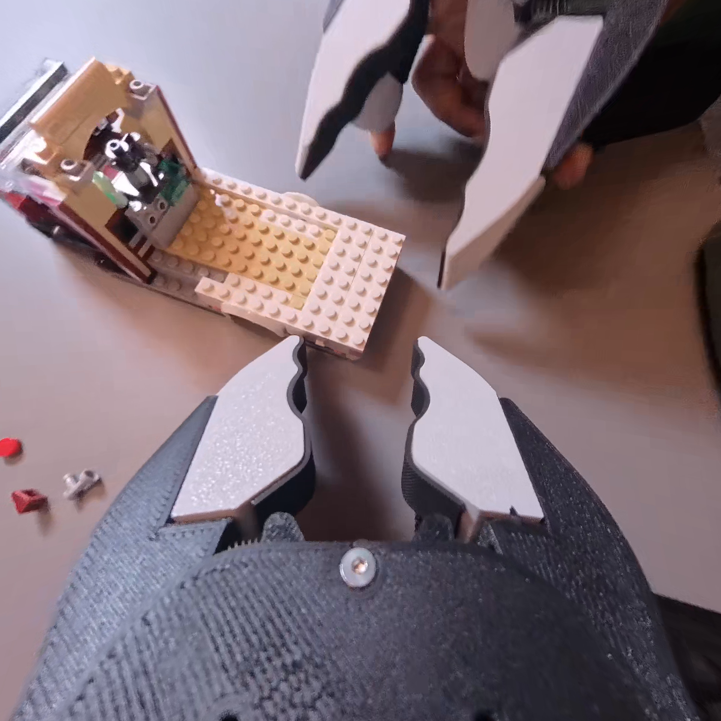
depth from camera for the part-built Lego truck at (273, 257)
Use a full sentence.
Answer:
Seen from the camera, the part-built Lego truck at (273, 257) lies at a depth of 14.4cm.
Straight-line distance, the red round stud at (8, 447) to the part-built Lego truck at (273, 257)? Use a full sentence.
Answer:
Between the red round stud at (8, 447) and the part-built Lego truck at (273, 257), the distance is 14.0cm.
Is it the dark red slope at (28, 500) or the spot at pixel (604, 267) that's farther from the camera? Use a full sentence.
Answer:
Of the dark red slope at (28, 500) and the spot at pixel (604, 267), the more remote from the camera is the spot at pixel (604, 267).
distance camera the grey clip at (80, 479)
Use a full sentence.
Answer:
Measured from the camera, the grey clip at (80, 479) is 12.8cm away.
